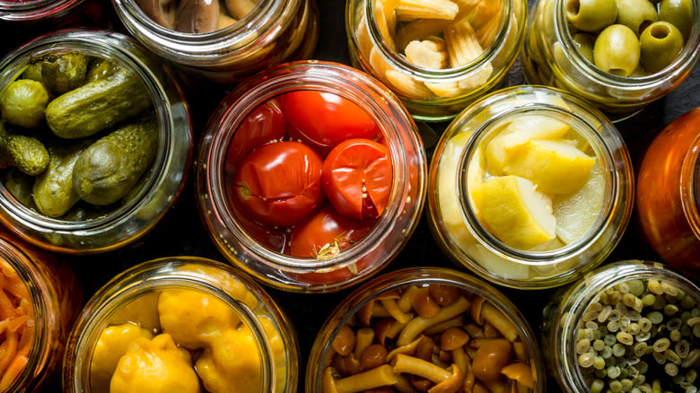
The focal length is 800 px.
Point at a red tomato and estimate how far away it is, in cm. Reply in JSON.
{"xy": [326, 119], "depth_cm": 35.9}
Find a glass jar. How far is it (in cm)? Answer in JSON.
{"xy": [384, 224], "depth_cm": 34.3}
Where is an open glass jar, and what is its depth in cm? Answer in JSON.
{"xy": [294, 113], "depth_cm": 36.6}
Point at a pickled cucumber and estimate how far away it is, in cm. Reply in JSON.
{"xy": [97, 105], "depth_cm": 34.7}
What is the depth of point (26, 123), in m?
0.354
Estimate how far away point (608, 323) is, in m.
0.363
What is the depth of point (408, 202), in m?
0.353
